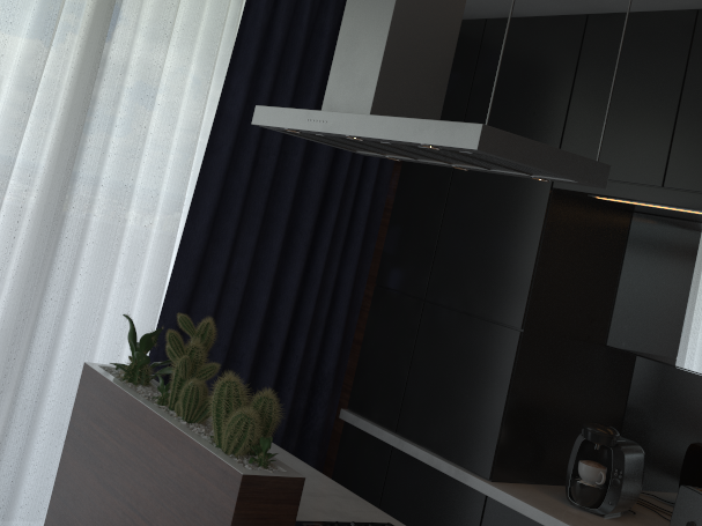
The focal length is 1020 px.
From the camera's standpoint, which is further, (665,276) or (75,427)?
(665,276)

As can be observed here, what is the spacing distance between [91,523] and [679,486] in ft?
7.33

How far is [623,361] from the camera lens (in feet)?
13.9

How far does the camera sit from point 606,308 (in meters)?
4.13

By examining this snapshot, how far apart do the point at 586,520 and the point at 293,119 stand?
1.77m

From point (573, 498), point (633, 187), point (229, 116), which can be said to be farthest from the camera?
point (229, 116)

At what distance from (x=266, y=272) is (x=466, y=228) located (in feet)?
2.82

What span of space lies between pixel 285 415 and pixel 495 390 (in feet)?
3.30

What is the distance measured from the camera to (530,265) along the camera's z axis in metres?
3.89

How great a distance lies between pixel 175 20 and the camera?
3.95 m

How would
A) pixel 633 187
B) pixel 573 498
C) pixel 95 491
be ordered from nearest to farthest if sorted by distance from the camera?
pixel 95 491, pixel 633 187, pixel 573 498

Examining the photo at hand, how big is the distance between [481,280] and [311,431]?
3.66 ft

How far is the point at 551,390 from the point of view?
4017mm

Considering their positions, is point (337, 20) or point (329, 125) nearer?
point (329, 125)

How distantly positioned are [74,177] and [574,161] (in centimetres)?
214

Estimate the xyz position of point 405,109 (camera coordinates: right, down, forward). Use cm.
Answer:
(15, -43, 287)

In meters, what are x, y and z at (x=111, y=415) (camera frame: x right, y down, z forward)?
(-0.69, 0.43, 3.03)

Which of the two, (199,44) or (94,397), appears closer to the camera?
(94,397)

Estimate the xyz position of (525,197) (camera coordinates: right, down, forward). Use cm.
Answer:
(67, -26, 396)

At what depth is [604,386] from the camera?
4.19 m

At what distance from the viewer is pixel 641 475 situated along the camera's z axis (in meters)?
3.88

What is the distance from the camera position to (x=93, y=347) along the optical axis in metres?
4.00

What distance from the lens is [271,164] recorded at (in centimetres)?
426
